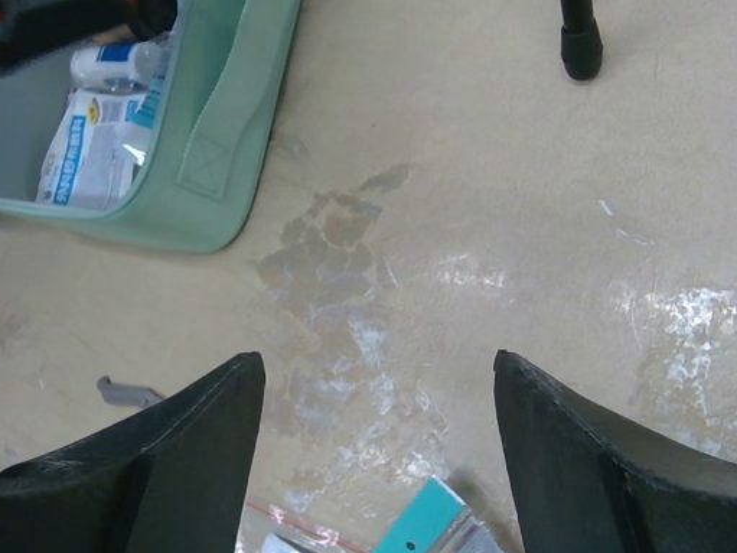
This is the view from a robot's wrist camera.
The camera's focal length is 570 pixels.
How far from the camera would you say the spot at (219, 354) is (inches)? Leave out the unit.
14.2
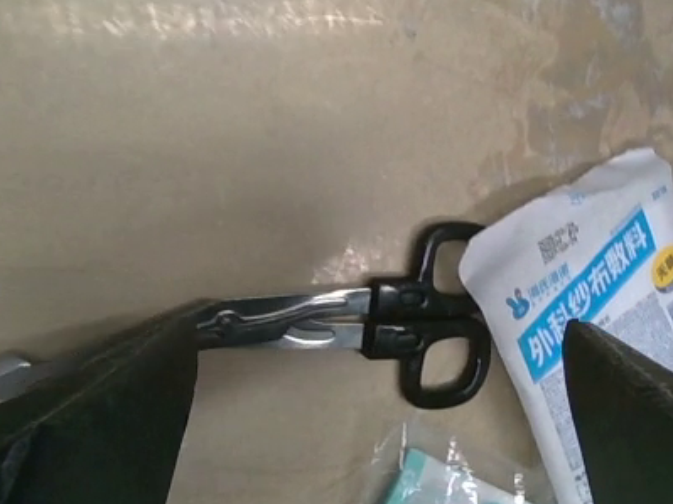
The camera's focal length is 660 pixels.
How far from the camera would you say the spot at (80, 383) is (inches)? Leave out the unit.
4.3
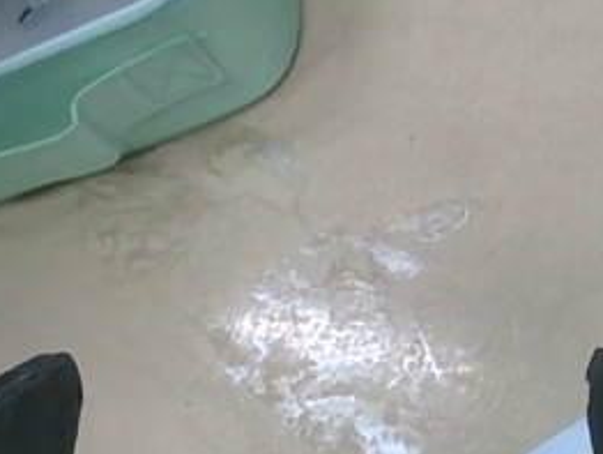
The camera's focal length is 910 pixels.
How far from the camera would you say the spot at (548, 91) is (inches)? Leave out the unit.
13.4
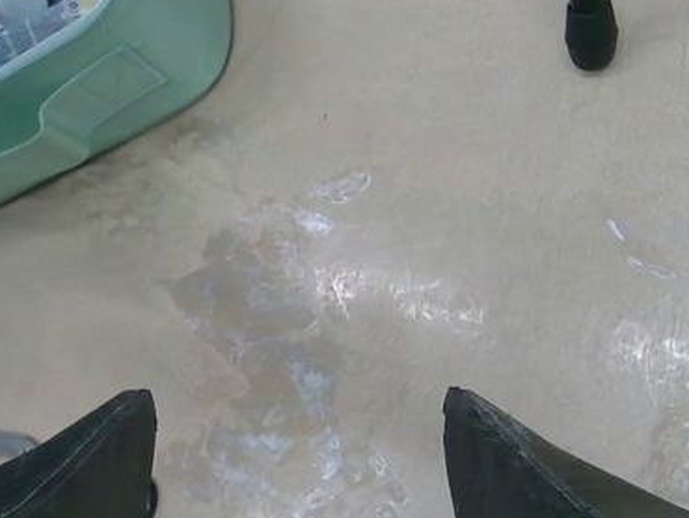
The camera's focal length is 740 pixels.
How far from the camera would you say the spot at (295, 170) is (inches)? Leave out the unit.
13.6
